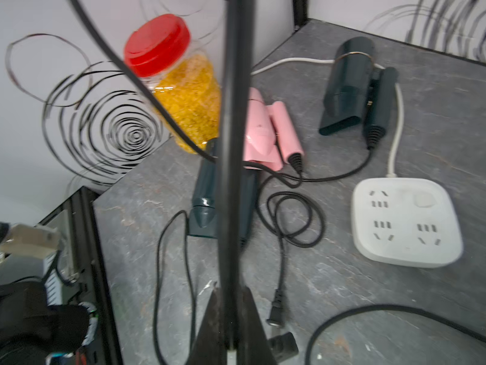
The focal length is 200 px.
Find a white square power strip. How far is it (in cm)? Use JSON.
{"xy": [405, 227], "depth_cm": 23.7}
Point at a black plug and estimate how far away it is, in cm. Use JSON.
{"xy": [276, 313], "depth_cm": 25.1}
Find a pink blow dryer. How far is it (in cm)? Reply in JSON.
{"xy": [270, 124], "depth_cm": 35.3}
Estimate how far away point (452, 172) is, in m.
0.27
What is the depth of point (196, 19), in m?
0.45
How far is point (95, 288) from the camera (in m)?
0.37
